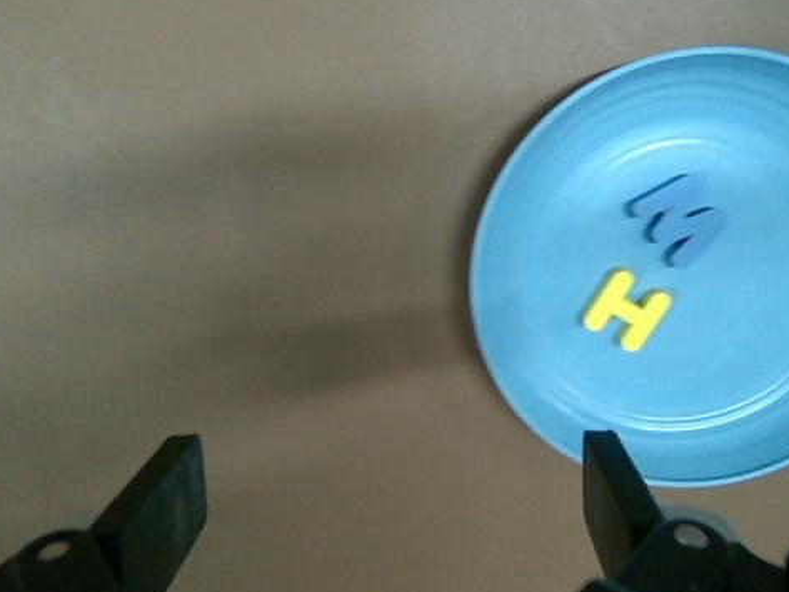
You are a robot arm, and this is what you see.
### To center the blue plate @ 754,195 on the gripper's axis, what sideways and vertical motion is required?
right: 15.5 cm, then up: 4.9 cm

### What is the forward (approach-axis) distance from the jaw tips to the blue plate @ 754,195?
13.1 cm

